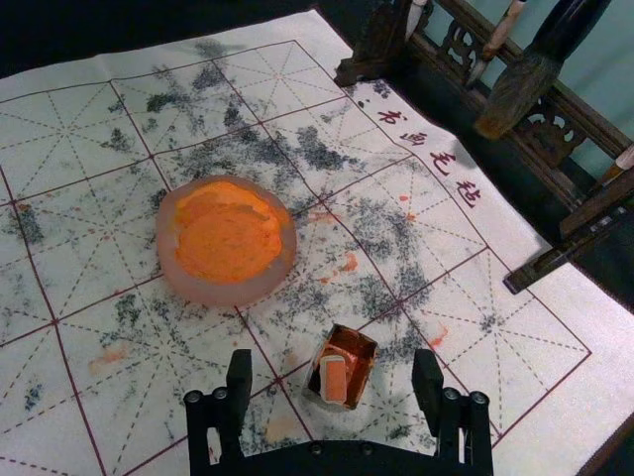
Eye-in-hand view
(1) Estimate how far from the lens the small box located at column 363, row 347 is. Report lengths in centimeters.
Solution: Around 21.4 cm.
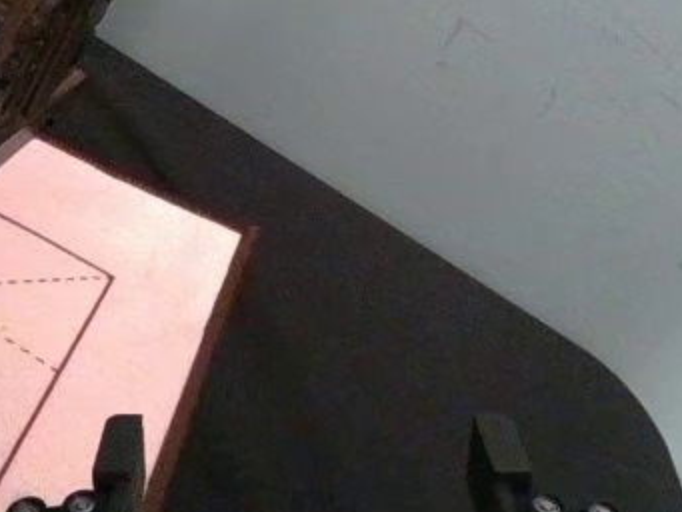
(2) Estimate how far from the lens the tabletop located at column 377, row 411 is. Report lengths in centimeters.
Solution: Around 32.5 cm.
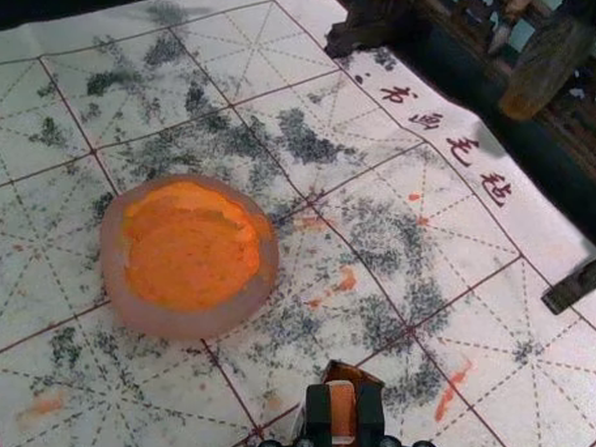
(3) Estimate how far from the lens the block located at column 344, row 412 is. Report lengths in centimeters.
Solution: Around 15.1 cm.
